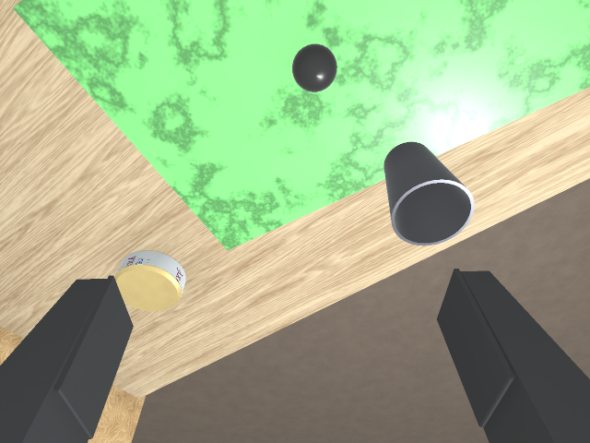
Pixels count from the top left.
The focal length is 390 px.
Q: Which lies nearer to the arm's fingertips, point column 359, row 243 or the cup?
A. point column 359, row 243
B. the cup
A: B.
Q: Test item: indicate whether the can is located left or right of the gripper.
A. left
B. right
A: A.
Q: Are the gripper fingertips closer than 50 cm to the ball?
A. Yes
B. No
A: A.
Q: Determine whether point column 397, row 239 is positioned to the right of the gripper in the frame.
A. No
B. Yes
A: B.
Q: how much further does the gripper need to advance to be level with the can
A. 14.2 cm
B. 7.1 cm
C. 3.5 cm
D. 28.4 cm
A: D.
